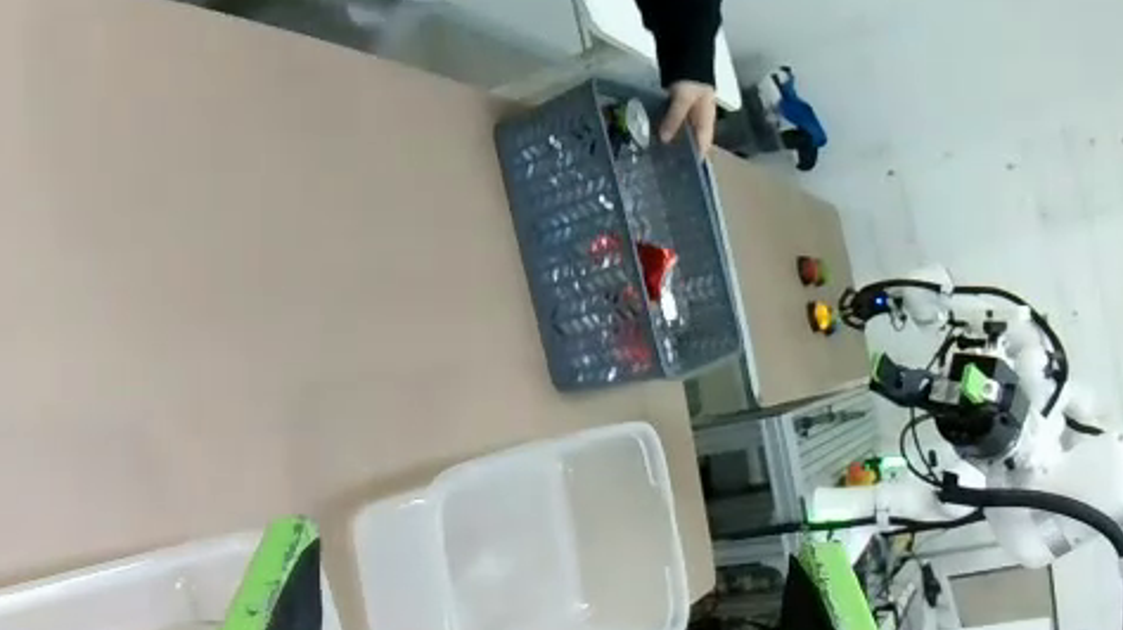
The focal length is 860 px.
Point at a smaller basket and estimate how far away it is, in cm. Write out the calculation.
Pixel: (595, 195)
Edges: (583, 85), (651, 378)
Span in pixels = sqrt((651 - 583)^2 + (378 - 85)^2) = 301 px
Real span: about 28.1 cm
Distance from the camera = focal length * real span / span in pixels = 860 * 28.1 / 301 = 80.3 cm
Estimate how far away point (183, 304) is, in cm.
53.0
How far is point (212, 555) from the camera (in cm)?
50.4
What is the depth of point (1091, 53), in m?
2.280
